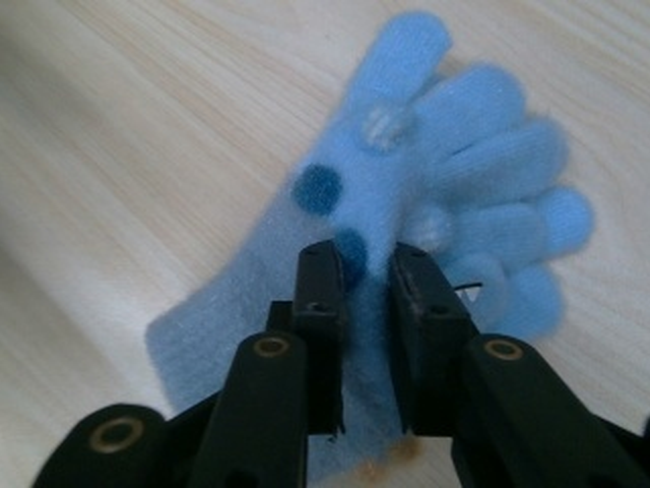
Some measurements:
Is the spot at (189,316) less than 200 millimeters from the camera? Yes.
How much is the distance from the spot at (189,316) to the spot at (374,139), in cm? Straight line: 5.4 centimeters.
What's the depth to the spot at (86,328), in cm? Close to 14.8 centimeters.
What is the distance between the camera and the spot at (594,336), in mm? It's about 131 millimeters away.
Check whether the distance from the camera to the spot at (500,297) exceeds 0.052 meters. Yes.
